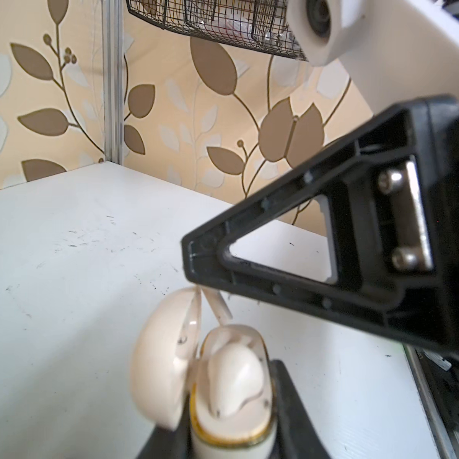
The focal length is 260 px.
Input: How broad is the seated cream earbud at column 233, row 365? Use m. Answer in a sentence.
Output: The seated cream earbud at column 233, row 365 has a width of 0.015 meters.
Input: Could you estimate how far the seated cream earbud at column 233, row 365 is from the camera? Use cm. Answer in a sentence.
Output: In camera coordinates, the seated cream earbud at column 233, row 365 has a depth of 6.6 centimeters.
